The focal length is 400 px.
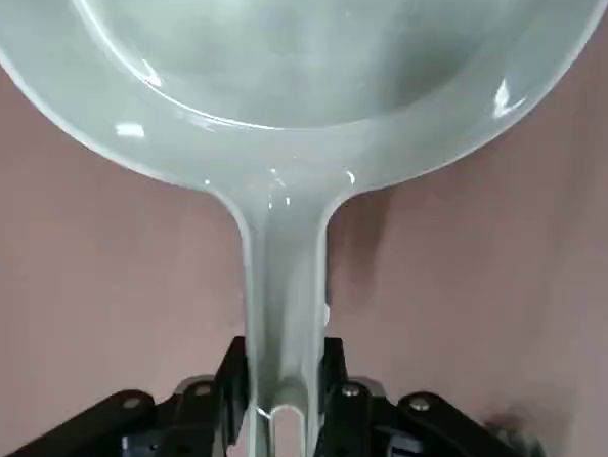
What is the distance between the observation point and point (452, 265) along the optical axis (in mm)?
209

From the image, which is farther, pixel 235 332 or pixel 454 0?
pixel 235 332

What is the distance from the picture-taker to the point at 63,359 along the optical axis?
25.2 centimetres

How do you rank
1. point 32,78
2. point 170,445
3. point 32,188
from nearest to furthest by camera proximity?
1. point 170,445
2. point 32,78
3. point 32,188

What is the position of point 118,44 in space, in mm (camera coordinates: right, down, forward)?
(-79, -78, 168)

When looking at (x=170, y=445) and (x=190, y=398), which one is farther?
(x=190, y=398)

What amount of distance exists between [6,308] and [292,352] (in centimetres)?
20.3

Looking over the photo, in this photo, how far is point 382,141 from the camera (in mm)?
160

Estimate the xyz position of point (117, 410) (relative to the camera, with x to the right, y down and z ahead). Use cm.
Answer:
(-4.7, 4.6, 10.0)

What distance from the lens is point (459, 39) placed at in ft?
0.52

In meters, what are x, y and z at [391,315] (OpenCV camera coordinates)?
(0.049, 0.049, 0.222)

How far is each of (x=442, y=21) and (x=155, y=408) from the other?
17.3 centimetres

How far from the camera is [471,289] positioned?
0.21 metres

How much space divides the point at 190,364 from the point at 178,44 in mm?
180

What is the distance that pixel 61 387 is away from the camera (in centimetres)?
26.1

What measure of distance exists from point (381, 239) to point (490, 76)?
0.299 ft

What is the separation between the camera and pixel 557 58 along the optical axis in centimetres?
13.2

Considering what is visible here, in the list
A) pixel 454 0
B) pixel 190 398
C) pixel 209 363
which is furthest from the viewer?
pixel 209 363

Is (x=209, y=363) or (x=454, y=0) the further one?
(x=209, y=363)

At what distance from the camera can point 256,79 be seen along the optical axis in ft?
0.57

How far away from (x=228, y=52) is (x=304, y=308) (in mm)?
113

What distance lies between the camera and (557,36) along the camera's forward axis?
0.14m

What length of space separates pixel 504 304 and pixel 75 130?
0.22 metres
